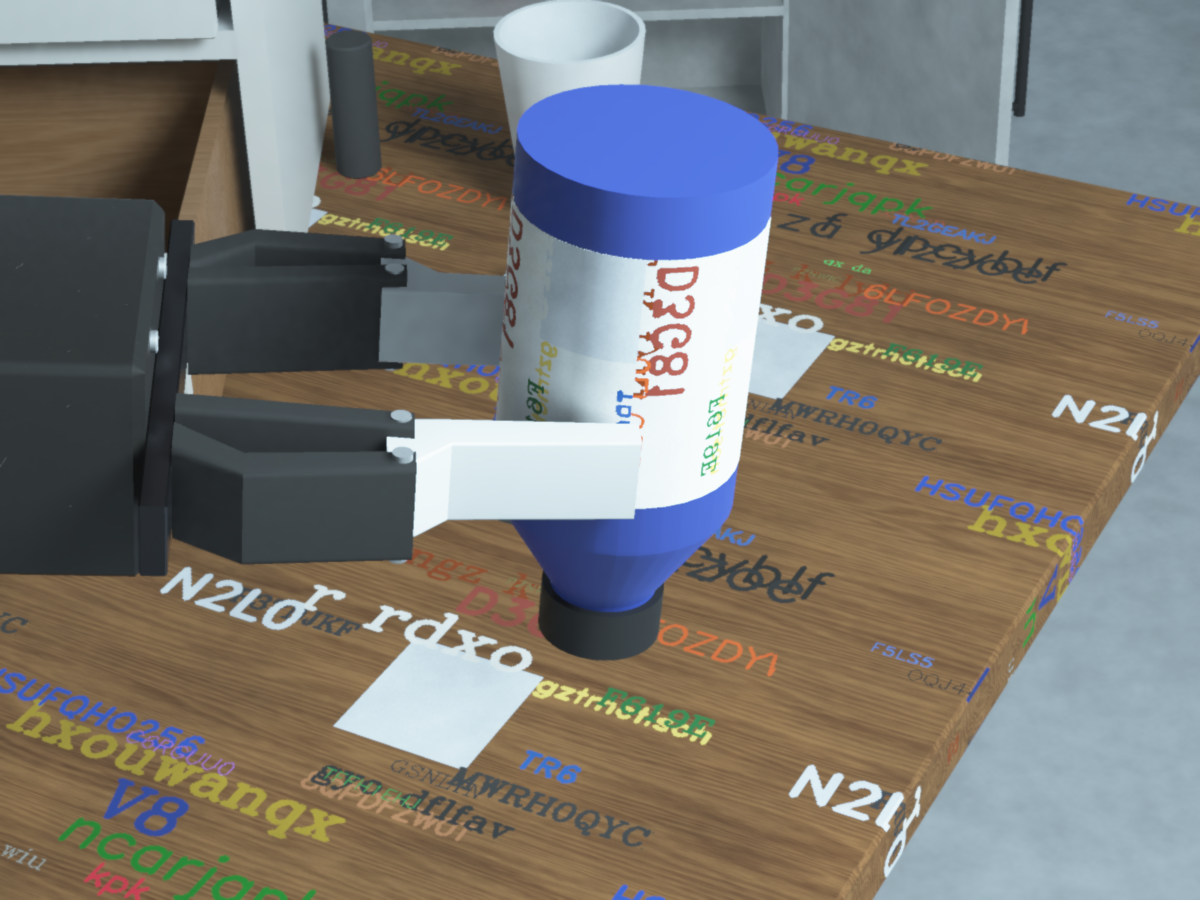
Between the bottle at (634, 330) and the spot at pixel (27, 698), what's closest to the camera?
the bottle at (634, 330)
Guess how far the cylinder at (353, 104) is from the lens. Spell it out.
one hundred forty-three centimetres
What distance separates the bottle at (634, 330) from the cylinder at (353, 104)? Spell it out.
eighty-nine centimetres
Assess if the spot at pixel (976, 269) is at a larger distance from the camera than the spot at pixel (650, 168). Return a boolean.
true
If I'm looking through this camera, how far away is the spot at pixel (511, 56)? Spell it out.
one hundred thirty-four centimetres
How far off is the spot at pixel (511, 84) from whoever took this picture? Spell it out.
one hundred thirty-six centimetres
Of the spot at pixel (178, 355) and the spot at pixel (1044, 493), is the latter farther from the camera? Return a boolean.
true
